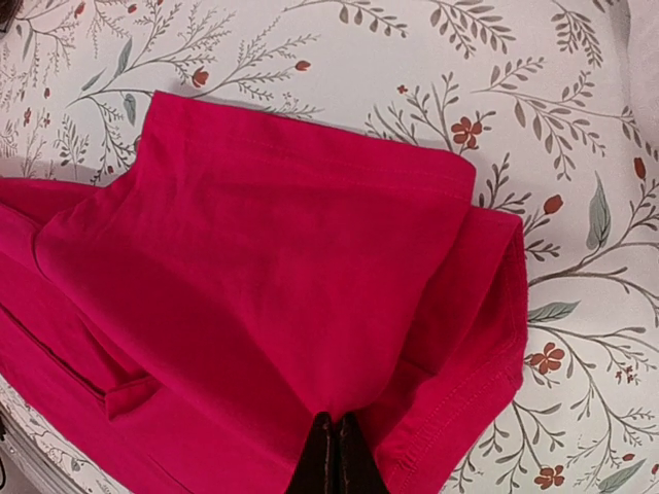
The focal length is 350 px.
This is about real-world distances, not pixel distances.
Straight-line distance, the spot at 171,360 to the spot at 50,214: fifteen centimetres.
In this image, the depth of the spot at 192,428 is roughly seventeen centimetres.
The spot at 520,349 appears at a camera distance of thirteen centimetres.
